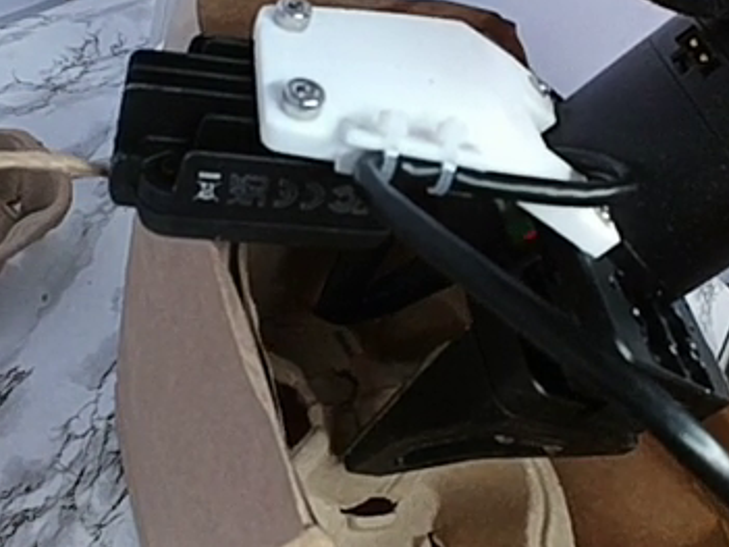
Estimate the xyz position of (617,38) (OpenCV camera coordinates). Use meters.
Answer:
(0.270, -0.255, 0.694)

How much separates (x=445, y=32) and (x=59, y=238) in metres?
0.409

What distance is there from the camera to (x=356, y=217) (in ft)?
0.418

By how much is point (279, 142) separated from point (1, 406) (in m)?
0.367

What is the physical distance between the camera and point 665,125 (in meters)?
0.133

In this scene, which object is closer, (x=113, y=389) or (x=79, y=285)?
(x=113, y=389)

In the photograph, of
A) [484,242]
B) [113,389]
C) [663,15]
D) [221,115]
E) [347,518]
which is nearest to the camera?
[221,115]

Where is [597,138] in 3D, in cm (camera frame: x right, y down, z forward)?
(5.0, -2.9, 14.3)

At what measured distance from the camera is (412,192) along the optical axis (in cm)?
12.3

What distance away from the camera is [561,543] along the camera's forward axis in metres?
0.218

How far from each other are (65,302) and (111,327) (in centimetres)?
3.7

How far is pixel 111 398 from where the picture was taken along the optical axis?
421mm

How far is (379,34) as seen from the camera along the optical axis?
0.439ft

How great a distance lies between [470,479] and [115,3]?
61.4cm

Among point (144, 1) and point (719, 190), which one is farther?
point (144, 1)

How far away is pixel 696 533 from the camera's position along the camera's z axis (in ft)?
0.615

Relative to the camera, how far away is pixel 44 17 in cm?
60.6

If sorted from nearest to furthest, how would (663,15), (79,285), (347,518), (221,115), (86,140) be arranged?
(221,115) → (347,518) → (79,285) → (86,140) → (663,15)

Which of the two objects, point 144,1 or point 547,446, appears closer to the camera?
point 547,446

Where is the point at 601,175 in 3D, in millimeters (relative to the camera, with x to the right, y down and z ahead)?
(49, -20, 139)

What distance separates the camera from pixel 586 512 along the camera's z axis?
0.222 meters

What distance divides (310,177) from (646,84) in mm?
76

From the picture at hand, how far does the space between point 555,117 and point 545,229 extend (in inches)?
1.22
